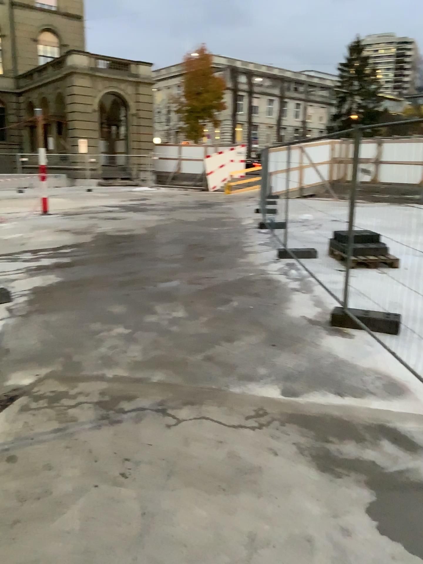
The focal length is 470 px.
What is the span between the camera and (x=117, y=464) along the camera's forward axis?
253cm

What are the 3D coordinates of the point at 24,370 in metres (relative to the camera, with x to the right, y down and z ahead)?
(-1.54, 0.78, 3.86)

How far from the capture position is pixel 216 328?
15.8 ft

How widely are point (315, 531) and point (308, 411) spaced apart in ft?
3.73

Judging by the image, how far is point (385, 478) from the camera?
249 centimetres

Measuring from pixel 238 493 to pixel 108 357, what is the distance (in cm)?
209

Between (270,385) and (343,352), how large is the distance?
985 millimetres

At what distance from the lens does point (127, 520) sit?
6.98 ft

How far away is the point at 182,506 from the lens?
2.23 m

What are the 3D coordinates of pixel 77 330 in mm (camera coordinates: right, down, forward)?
(-1351, 553, 4734)

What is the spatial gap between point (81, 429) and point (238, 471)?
103 cm

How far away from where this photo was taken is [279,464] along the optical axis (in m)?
2.58

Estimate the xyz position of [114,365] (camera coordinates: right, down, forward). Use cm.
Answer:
(-81, 76, 393)

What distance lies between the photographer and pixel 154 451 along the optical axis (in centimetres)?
267

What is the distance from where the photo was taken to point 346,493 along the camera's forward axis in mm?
2354

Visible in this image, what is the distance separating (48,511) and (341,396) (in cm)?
214

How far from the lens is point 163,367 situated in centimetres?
389
